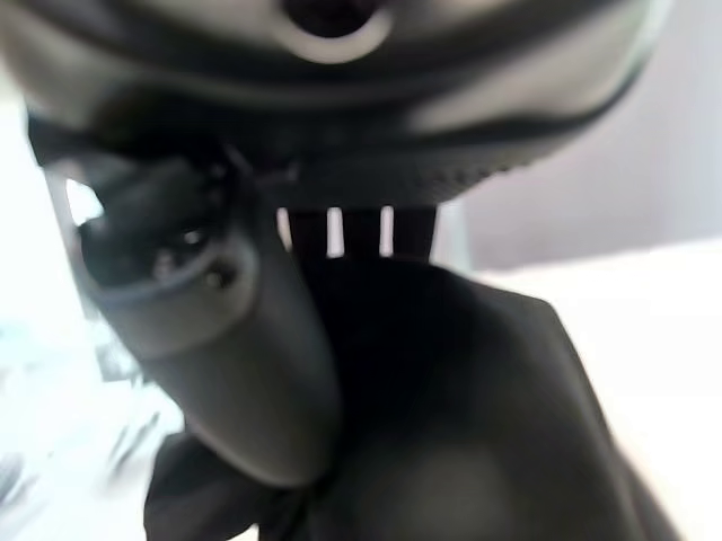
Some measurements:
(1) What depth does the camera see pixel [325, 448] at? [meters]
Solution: 0.096 m
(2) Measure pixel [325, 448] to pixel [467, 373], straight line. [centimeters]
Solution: 5.5 cm
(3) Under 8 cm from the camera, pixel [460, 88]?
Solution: yes
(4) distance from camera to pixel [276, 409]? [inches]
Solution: 3.2 in
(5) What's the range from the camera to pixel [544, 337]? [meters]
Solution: 0.132 m
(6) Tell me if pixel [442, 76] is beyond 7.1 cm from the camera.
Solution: no
